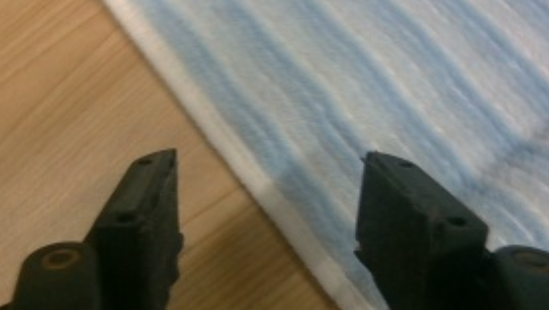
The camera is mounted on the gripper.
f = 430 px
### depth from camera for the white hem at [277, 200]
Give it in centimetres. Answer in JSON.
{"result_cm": 13}

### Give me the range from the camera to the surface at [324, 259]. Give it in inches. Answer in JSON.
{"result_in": 5}

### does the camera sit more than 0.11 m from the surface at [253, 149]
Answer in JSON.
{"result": true}

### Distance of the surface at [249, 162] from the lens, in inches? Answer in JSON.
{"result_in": 5}

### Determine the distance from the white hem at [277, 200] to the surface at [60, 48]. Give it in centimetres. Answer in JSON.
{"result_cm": 9}

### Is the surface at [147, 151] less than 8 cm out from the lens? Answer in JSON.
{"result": false}

